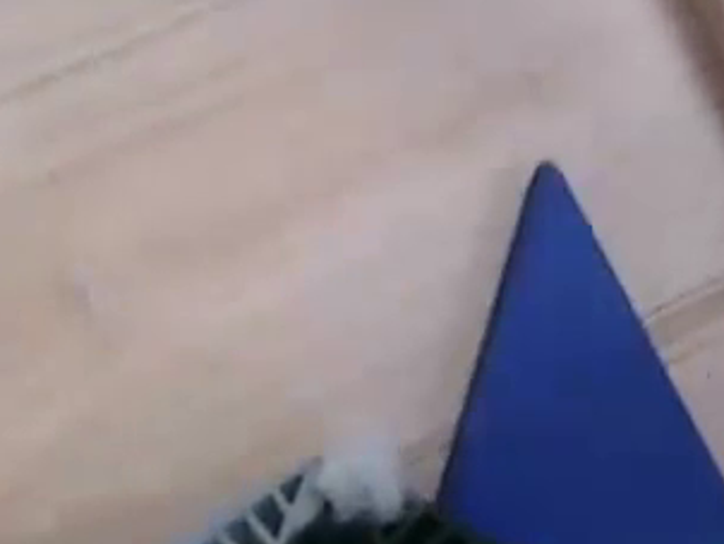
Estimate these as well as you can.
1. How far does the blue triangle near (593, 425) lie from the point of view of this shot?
4.8 inches
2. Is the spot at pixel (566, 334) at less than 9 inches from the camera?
Yes
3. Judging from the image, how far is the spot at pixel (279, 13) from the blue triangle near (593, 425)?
2.3 inches
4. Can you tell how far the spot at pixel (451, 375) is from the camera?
4.8 inches
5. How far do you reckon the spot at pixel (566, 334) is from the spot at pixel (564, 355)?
0.1 inches
